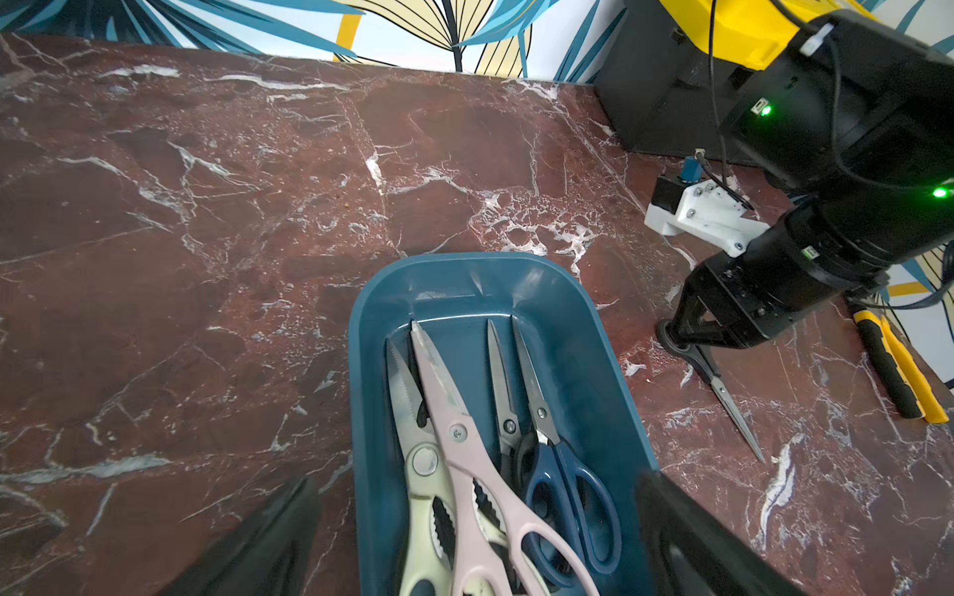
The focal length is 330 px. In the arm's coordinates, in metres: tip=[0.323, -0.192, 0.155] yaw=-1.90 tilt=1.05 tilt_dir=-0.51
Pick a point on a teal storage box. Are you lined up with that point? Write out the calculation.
Teal storage box: pixel (361, 361)
Spot straight below the gripper: (413, 500)
Offset right in the picture ≈ -0.041 m
Offset up in the picture ≈ 0.060 m
Picture right, in the arm's axes = (cos(yaw), sin(yaw)) = (cos(-1.90), sin(-1.90)) = (-0.323, -0.946)
Picture up, in the arm's axes = (-sin(yaw), cos(yaw)) = (0.946, -0.323)
Move = offset right × picture right + offset up × picture up = -0.041 × (-0.323, -0.946) + 0.060 × (0.946, -0.323) = (0.070, 0.019) m
Target = tip + move = (0.323, -0.192) + (0.070, 0.019) = (0.393, -0.173) m
Length of the move = √(0.070² + 0.019²) = 0.073 m
Lined up (within 0.02 m)? 0.073 ≥ 0.02, so no
